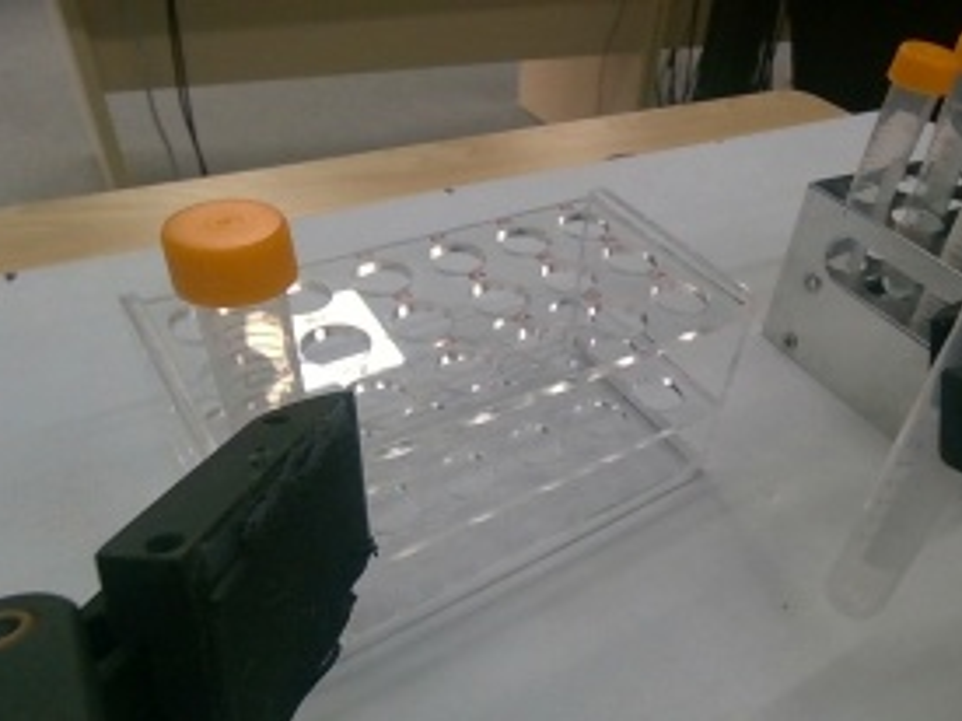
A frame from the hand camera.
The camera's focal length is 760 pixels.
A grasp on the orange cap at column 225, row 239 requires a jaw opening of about 2 cm.
